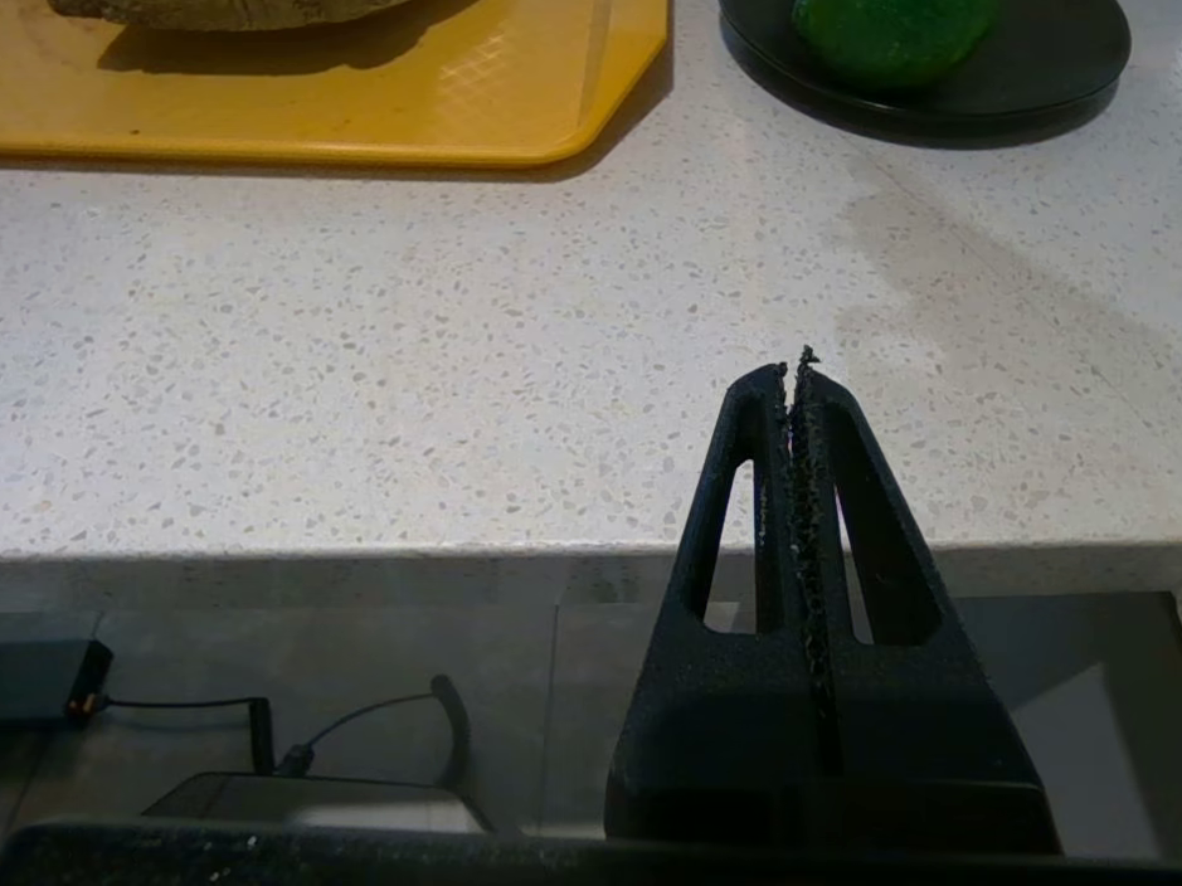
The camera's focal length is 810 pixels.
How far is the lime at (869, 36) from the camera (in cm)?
33.5
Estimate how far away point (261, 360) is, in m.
0.266
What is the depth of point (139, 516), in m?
0.232
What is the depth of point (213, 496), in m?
0.237
